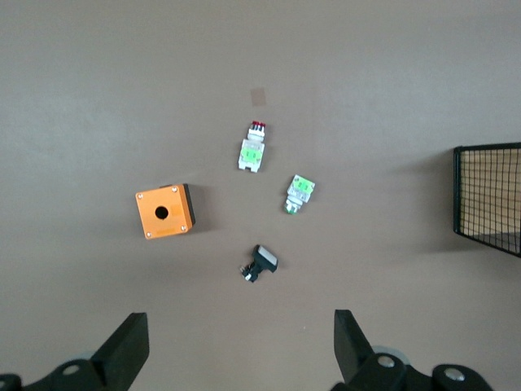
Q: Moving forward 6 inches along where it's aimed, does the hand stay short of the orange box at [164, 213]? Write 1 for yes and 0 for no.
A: 1
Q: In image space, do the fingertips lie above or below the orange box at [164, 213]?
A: Below.
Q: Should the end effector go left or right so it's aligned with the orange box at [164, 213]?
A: Left.
